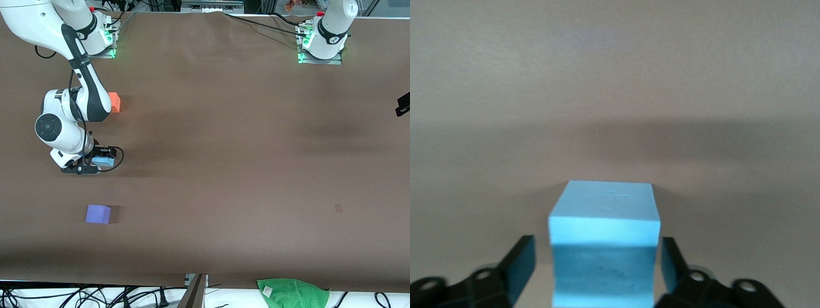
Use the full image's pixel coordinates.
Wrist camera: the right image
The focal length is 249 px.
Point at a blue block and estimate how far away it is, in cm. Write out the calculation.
Location: (603, 221)
Opposite edges: (550, 244), (658, 244)
Span in pixels = 658 - 550 = 108 px
True span ≈ 6.0 cm
Distance = focal length · true span / span in pixels = 249 · 6.0 / 108 = 13.8 cm
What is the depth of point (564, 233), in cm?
13.6
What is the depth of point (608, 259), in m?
0.139
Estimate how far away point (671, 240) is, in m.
0.144
